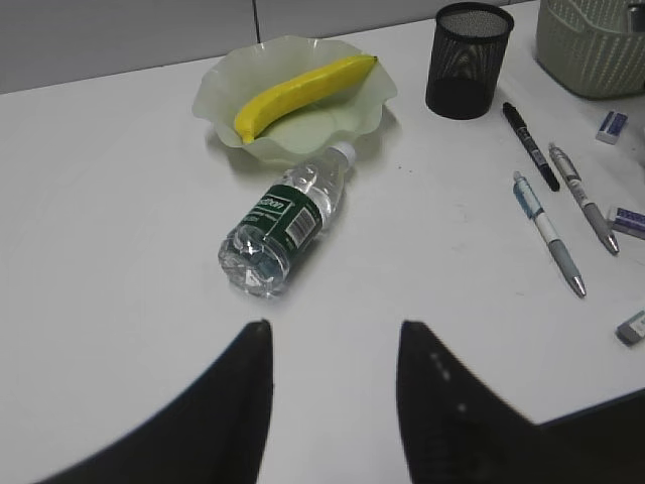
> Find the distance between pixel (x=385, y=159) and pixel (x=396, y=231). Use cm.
10.2
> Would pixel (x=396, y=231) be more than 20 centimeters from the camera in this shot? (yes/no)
Yes.
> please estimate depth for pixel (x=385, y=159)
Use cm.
52.8
